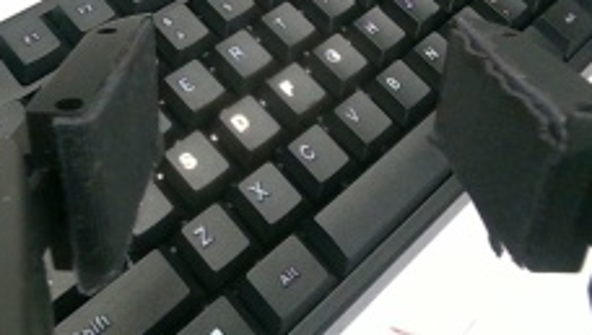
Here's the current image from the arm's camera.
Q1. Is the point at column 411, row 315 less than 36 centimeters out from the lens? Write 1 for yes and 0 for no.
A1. 1

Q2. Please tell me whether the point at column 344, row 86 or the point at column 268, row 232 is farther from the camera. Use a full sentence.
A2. Of the point at column 344, row 86 and the point at column 268, row 232, the camera is farther from the point at column 344, row 86.

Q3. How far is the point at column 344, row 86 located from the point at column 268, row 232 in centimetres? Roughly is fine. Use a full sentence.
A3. The distance of the point at column 344, row 86 from the point at column 268, row 232 is about 5 centimeters.

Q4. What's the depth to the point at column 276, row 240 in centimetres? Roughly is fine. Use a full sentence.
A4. From where the picture was taken, the point at column 276, row 240 is about 15 centimeters away.

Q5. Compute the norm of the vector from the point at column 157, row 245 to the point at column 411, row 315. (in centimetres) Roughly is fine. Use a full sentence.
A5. The point at column 411, row 315 lies at a distance from the point at column 157, row 245 of about 7 centimeters.

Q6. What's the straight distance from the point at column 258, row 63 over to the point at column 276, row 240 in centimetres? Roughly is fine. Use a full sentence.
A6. The direct distance between the point at column 258, row 63 and the point at column 276, row 240 works out to 5 centimeters.

